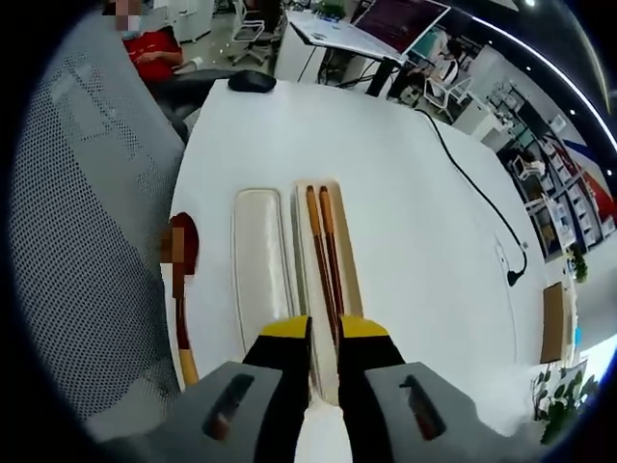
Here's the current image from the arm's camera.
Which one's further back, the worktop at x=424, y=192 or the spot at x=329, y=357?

The worktop at x=424, y=192.

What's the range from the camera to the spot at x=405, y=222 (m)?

0.275 m.

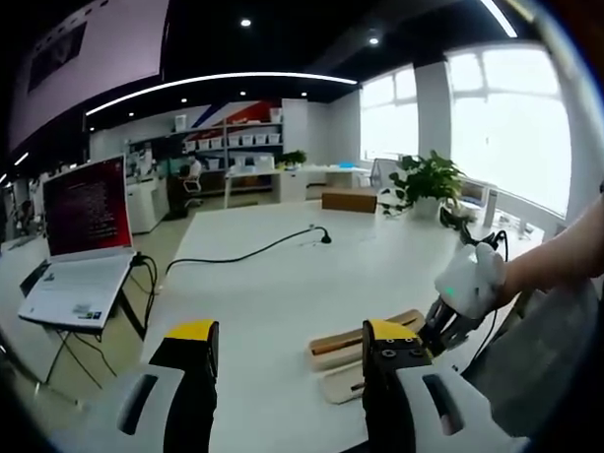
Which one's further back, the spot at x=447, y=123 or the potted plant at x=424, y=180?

The spot at x=447, y=123.

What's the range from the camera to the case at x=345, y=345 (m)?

0.315 m.

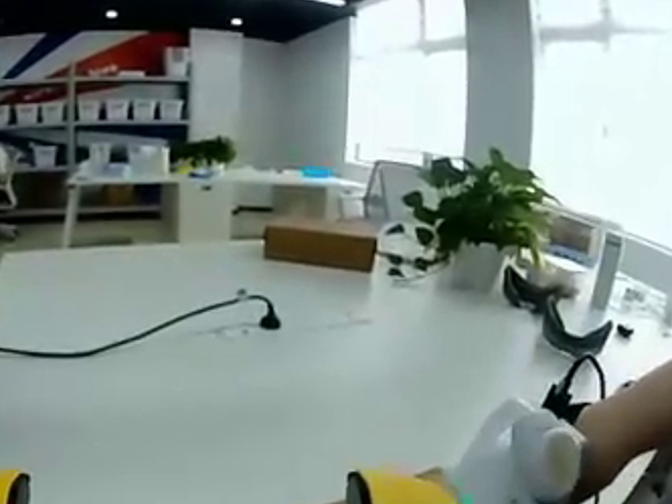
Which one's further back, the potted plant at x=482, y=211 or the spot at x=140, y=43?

The spot at x=140, y=43.

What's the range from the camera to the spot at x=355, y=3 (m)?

4.493 m.

